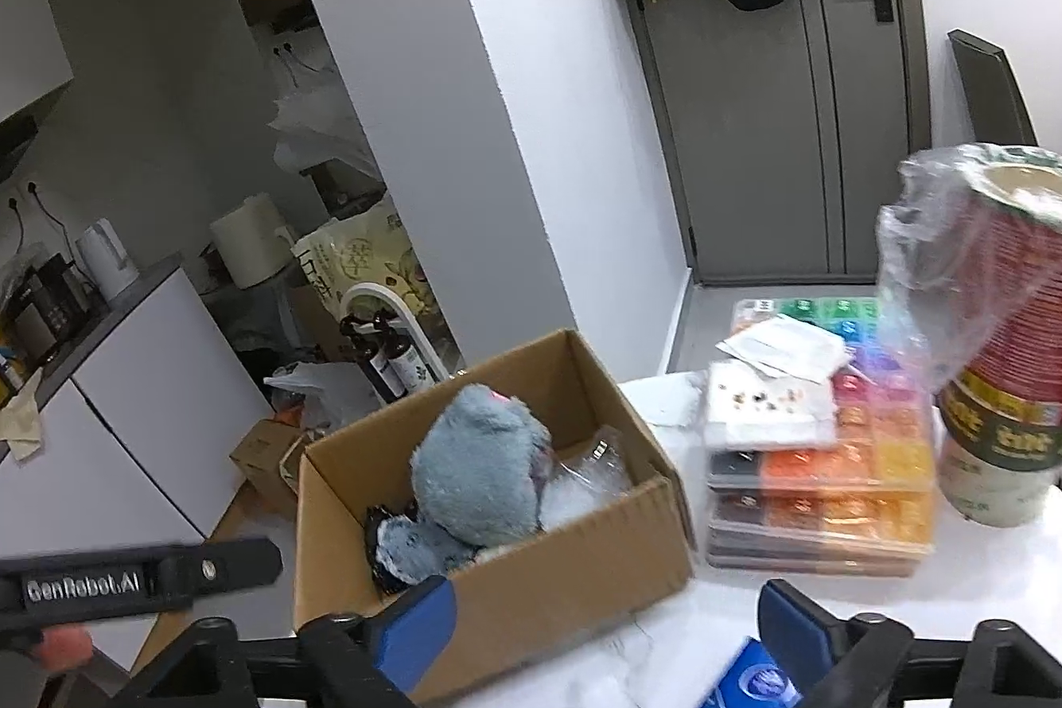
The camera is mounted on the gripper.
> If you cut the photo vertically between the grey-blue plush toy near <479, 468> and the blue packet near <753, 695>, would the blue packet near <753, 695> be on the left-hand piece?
No
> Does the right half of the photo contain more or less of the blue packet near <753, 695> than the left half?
More
